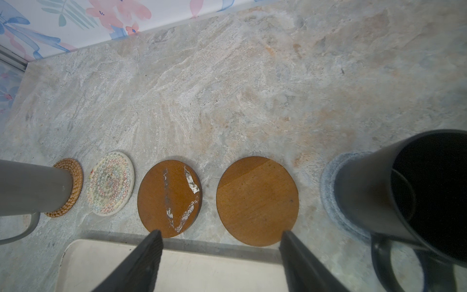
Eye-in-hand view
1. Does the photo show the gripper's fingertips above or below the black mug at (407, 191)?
In the photo, the gripper's fingertips are below the black mug at (407, 191).
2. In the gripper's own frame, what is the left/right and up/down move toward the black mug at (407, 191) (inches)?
The sideways and vertical offset from the gripper's axis to the black mug at (407, 191) is 8.2in to the right and 1.4in down.
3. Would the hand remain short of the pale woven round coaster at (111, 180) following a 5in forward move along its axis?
Yes
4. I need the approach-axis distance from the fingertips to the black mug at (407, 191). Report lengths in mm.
The along-axis distance from the fingertips to the black mug at (407, 191) works out to 77mm.
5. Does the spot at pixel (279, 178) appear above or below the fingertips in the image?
In the image, the spot at pixel (279, 178) is above the fingertips.
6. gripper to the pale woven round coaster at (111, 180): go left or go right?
With the gripper as reference, the pale woven round coaster at (111, 180) sits to the left.
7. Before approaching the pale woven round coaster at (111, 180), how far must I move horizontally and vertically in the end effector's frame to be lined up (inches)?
The in-plane displacement from the gripper axis to the pale woven round coaster at (111, 180) amounts to 7.6in to the left and 3.9in down.
